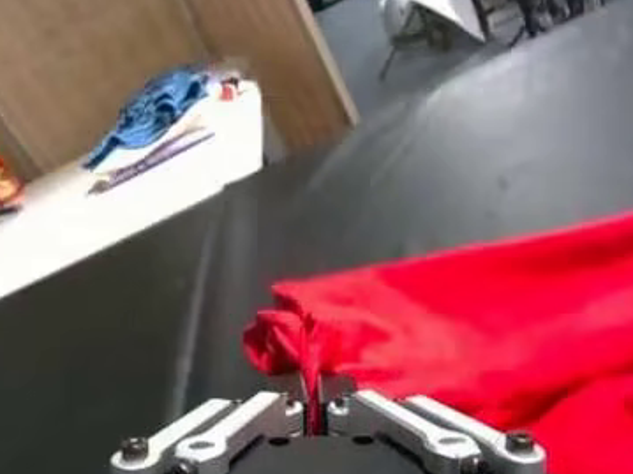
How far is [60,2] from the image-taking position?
1.215m

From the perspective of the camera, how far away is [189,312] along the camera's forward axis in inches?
17.01

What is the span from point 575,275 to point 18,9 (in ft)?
4.211

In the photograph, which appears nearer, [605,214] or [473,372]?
[473,372]

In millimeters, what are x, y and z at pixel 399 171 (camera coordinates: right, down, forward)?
(65, -52, 468)

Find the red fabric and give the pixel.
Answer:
(295, 342)

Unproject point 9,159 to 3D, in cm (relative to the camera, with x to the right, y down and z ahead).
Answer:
(-71.0, -17.9, 130.0)

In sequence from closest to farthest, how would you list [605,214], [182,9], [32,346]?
1. [605,214]
2. [32,346]
3. [182,9]

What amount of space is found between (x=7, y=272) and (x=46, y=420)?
0.440m

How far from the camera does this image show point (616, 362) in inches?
9.77

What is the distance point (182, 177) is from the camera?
750mm

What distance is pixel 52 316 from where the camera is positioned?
21.68 inches

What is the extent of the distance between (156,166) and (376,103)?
237.3 cm

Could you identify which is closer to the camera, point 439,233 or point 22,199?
point 439,233

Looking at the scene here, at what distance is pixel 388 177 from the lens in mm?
470

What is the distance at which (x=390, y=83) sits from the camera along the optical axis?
10.595 ft

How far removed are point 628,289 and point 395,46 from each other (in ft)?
11.993

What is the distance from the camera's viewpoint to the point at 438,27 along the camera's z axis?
11.083 ft
